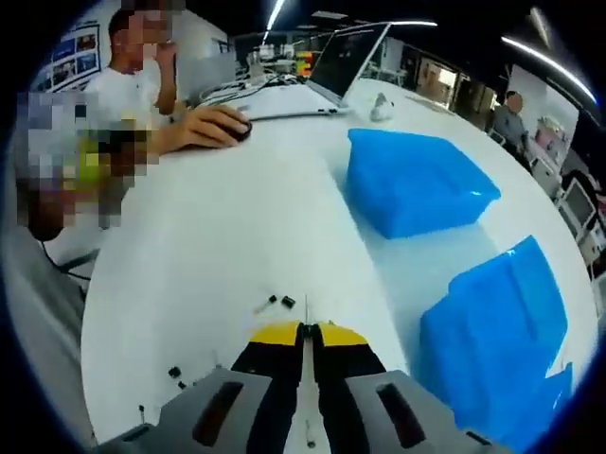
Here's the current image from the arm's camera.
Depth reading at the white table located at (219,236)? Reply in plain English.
It's about 16.6 centimeters away.
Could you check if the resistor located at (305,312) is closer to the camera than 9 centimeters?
no
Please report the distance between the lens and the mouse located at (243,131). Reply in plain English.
Close to 27.3 centimeters.
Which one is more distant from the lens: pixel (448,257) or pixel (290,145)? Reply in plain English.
Pixel (290,145) is deeper.
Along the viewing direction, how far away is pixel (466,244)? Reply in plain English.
It's 16.6 centimeters away.
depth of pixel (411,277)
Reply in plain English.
Around 14.4 centimeters.
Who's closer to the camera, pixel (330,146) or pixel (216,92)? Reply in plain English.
Pixel (330,146).
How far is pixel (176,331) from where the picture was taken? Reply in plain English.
10.8 centimeters from the camera.
